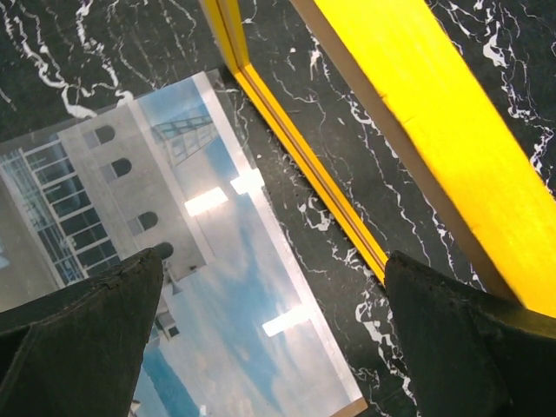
Gripper needs to go left or right to reach the pane at pixel (58, 169)? -> The answer is left.
How far is the pane at pixel (58, 169) in front of your fingers, counting only the gripper's forward direction? -> About 18.8 centimetres.
